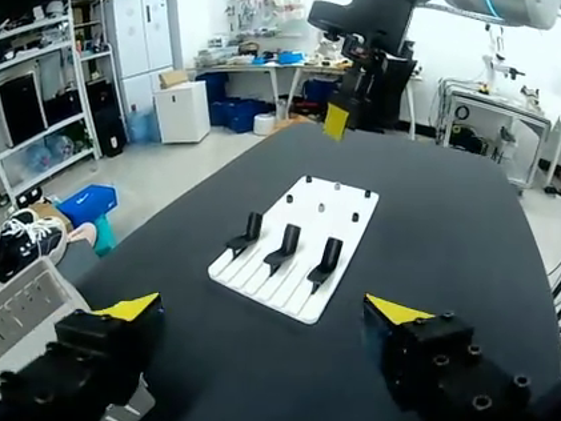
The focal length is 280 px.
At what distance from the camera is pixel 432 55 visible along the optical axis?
2295 millimetres

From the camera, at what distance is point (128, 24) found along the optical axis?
233.8 centimetres

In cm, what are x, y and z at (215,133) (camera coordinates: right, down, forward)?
(-73.5, -86.5, 304.0)

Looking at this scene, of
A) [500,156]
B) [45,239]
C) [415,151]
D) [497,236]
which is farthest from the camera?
[500,156]

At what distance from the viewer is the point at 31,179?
6.860 ft

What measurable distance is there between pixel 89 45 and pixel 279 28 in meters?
2.288

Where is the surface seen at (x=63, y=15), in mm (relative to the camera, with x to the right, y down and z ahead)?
(-2247, -2013, 1712)

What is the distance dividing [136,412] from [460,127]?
308.5 cm

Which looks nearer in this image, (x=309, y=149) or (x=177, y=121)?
(x=309, y=149)

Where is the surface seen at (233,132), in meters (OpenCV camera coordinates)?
(-0.521, -0.875, 3.048)

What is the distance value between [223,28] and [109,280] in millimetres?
3926

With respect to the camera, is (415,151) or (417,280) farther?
(415,151)

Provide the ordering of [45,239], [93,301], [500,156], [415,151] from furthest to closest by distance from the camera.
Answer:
[500,156], [415,151], [45,239], [93,301]

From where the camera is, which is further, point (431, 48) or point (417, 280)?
point (431, 48)

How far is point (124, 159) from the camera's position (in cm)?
262.9

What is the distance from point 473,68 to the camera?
2.128m

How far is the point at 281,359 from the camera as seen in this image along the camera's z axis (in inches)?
10.48

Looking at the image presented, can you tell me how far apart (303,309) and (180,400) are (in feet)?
0.562

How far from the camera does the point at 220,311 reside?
31.9cm

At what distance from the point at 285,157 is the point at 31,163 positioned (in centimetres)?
300.1

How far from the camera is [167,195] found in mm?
2006

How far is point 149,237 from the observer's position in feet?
1.419

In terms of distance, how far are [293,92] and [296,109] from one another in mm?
198
